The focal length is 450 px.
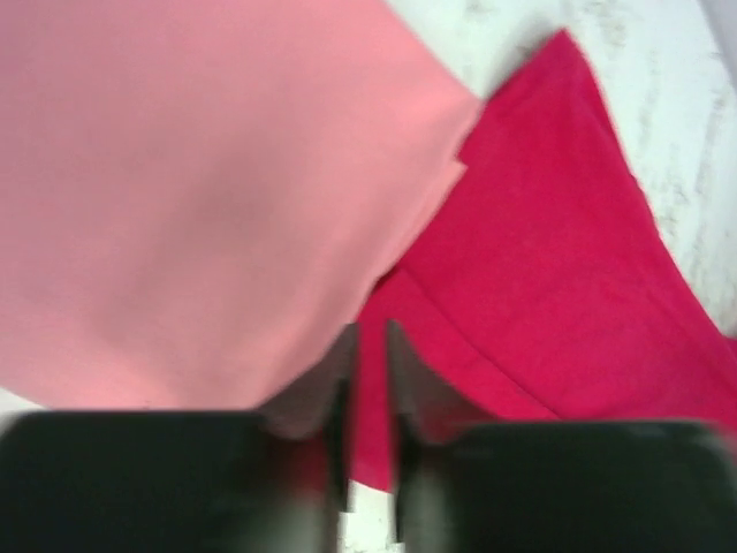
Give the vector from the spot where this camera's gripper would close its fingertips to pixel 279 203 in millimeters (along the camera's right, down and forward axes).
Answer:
(-37, -49, 33)

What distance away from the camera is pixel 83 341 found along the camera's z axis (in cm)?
15.5

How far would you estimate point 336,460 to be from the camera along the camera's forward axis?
79mm

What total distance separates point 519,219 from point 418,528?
0.236m

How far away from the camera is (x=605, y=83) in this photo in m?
0.305

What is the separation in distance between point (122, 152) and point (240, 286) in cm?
6.4

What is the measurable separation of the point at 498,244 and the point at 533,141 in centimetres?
6.4

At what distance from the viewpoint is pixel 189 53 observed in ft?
0.517

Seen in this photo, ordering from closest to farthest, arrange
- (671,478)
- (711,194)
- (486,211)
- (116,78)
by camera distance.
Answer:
(671,478)
(116,78)
(486,211)
(711,194)

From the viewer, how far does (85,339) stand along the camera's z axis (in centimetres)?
15.5

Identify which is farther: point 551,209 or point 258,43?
point 551,209

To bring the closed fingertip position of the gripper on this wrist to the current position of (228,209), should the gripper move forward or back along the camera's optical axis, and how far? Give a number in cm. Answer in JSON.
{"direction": "forward", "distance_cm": 1.9}

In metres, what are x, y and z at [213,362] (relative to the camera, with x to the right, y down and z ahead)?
(-0.065, 0.034, 0.181)

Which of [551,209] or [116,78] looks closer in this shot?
[116,78]

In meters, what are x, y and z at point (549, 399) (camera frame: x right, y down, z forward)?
(0.121, 0.084, 0.312)

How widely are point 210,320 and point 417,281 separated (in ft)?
0.360

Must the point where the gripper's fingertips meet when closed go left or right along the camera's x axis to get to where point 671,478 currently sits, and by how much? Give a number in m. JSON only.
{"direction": "right", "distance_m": 0.022}

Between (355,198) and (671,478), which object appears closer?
(671,478)

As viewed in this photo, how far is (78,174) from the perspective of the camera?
145 mm

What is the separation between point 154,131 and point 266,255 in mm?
61

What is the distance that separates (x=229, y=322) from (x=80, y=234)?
6.2 centimetres

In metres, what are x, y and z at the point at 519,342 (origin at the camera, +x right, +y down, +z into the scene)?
(0.093, 0.041, 0.290)

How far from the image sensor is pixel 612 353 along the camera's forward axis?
34.2 cm

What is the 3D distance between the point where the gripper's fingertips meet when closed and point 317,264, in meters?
0.062

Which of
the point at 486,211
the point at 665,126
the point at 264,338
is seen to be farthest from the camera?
the point at 665,126

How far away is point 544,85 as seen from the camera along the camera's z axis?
0.839 feet

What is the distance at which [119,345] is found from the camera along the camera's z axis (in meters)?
0.160
